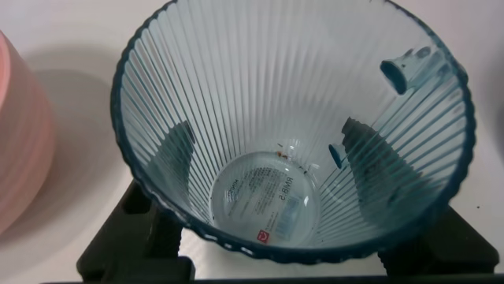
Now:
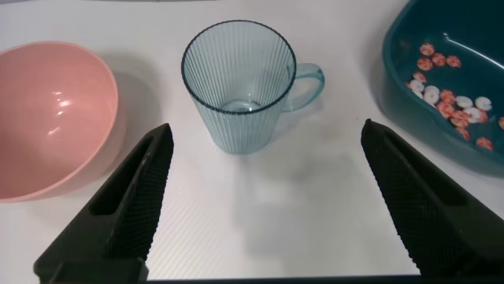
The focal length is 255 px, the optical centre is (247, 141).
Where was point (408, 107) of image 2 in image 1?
out of view
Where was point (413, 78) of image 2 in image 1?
out of view
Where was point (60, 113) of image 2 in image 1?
out of view
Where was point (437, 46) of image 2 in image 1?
out of view
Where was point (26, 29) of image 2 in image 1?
out of view
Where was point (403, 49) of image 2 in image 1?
out of view
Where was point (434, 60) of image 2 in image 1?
out of view
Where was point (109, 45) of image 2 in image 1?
[84, 33]
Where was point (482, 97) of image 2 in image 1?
out of view
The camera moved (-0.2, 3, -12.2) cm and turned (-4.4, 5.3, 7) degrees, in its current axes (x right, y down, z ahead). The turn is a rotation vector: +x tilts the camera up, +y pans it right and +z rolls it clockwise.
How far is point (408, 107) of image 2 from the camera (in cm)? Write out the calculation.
Match in image 1: out of view, so can't triangulate
Depth by eye ≈ 22.6 cm
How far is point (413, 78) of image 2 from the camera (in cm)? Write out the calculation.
Match in image 1: out of view, so can't triangulate
Depth by eye ≈ 30.4 cm
